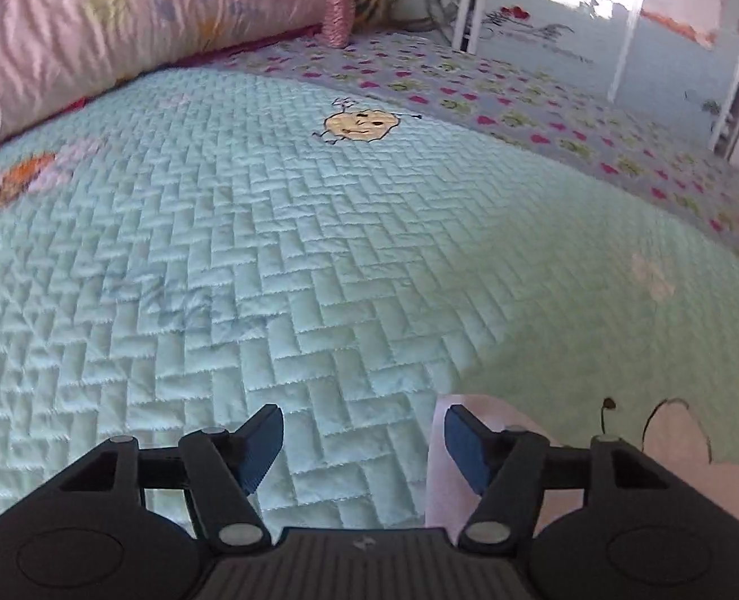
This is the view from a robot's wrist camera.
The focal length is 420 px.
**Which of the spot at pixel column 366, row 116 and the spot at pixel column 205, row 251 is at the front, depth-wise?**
the spot at pixel column 205, row 251

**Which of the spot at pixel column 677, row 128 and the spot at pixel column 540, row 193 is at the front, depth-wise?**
the spot at pixel column 540, row 193

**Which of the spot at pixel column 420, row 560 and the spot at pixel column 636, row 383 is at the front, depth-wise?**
the spot at pixel column 420, row 560

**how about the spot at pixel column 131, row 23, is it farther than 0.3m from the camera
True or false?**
true

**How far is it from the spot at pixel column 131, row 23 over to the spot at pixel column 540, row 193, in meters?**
0.621m

